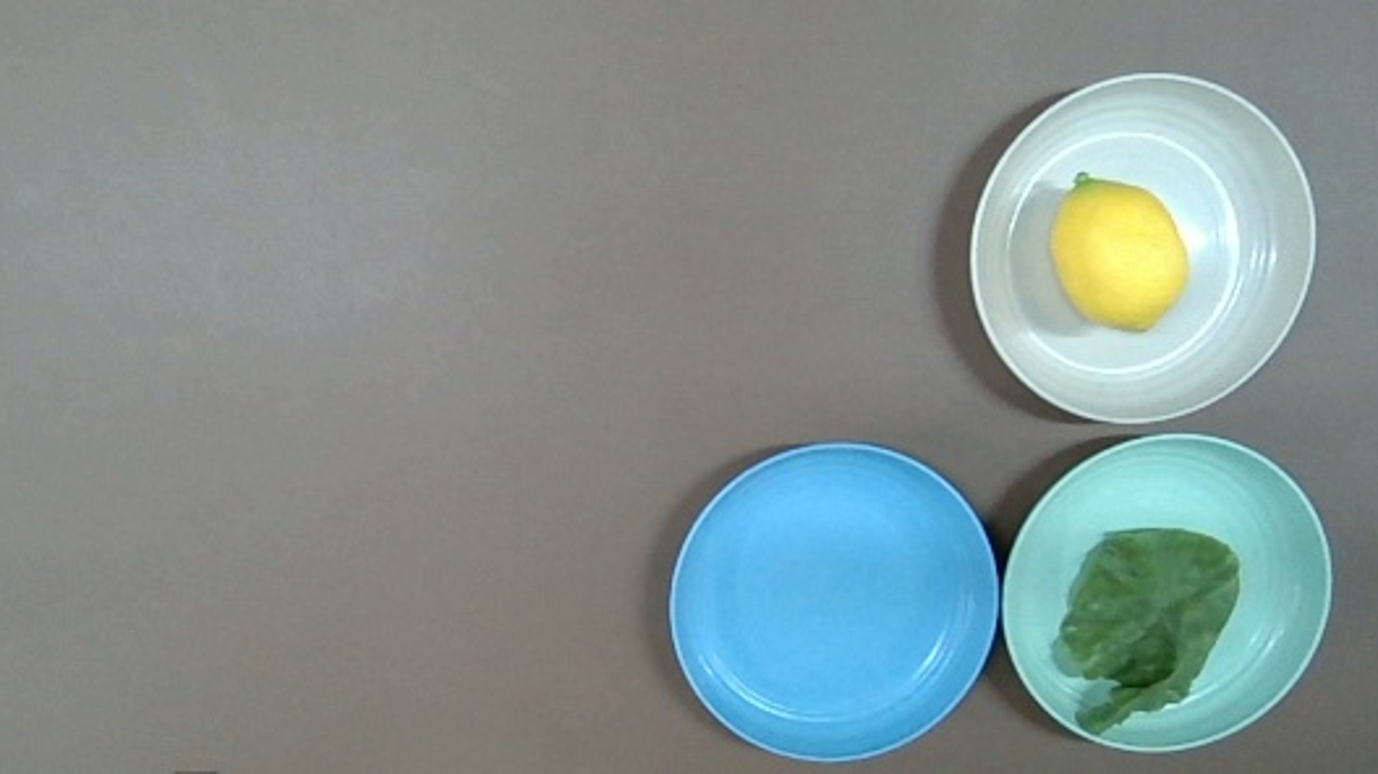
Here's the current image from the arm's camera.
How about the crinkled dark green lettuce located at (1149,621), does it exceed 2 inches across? yes
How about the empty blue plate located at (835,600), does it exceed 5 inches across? yes
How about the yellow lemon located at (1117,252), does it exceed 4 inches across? no
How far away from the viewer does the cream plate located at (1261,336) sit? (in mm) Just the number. 587
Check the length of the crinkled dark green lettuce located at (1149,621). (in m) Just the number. 0.135
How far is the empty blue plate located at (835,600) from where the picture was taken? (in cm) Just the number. 62.5
